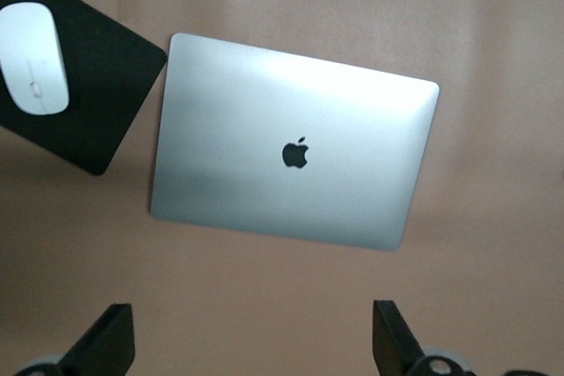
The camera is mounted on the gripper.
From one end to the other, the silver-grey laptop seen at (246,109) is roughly 305 millimeters.
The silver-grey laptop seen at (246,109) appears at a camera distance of 451 millimeters.
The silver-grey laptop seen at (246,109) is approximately 209 millimeters in width.
